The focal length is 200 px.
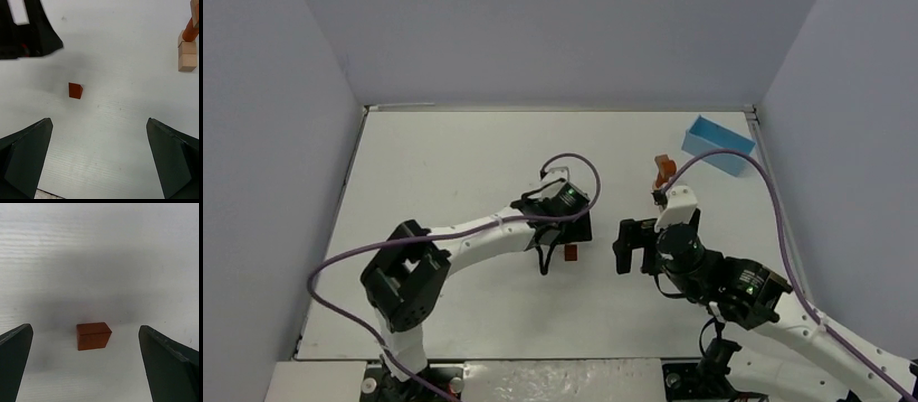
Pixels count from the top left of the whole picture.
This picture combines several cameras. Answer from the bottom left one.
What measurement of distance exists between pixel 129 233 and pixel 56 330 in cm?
11.5

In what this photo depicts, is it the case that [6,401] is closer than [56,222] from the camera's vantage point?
Yes

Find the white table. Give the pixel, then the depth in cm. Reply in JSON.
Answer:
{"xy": [94, 243], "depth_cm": 17.9}

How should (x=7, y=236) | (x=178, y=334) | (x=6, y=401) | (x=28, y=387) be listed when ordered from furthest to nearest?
(x=178, y=334) > (x=28, y=387) > (x=7, y=236) > (x=6, y=401)

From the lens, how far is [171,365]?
0.092m

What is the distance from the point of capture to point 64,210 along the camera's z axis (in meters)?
0.167

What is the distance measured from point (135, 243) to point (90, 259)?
4.6 cm

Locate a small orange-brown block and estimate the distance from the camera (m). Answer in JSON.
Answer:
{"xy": [93, 336], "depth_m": 0.179}

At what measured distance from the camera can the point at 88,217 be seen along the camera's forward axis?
17.3cm

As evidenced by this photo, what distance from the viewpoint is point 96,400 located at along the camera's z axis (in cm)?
21.6

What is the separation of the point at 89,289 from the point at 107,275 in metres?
0.021

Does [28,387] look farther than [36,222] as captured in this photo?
Yes

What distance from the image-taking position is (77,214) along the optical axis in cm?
17.0

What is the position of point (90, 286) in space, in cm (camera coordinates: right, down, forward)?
(-0.8, -1.5, 18.6)

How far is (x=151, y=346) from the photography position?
0.123 meters

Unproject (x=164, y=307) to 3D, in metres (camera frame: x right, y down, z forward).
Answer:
(0.069, 0.005, 0.208)

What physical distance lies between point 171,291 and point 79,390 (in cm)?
14.4

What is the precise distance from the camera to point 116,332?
203 mm

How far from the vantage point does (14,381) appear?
0.115m
